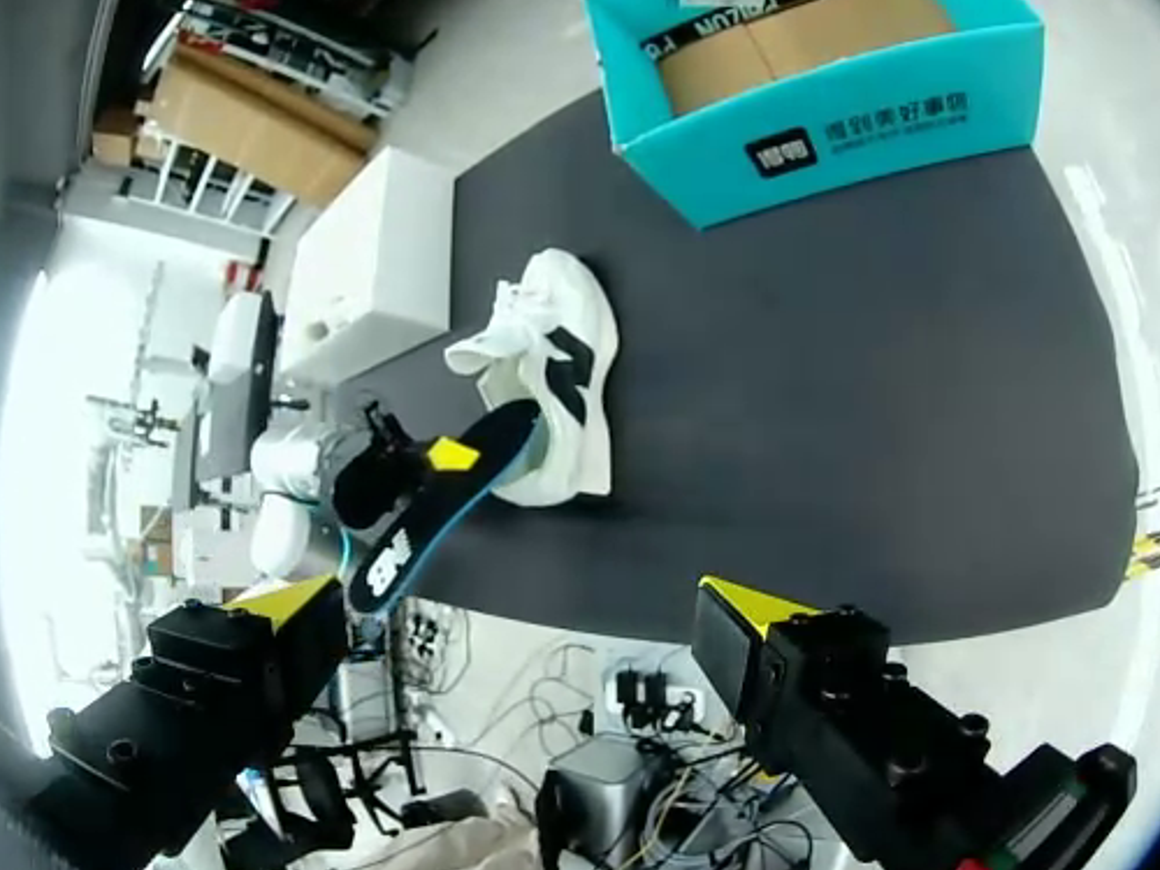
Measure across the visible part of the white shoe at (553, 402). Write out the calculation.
Physical size ≈ 23.7 cm
Opposite edges: (510, 283), (587, 492)
Size in pixels = √((587 − 510)² + (492 − 283)²) = 223 px
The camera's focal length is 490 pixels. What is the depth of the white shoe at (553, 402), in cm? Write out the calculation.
Distance from the camera = focal length × physical size ÷ size in pixels = 490 × 23.7 ÷ 223 = 52.1 cm
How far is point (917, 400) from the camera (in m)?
0.303
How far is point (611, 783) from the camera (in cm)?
86.8
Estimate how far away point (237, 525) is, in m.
4.064
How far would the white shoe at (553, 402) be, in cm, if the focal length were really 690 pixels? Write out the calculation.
Distance from the camera = focal length × physical size ÷ size in pixels = 690 × 23.7 ÷ 223 = 73.3 cm
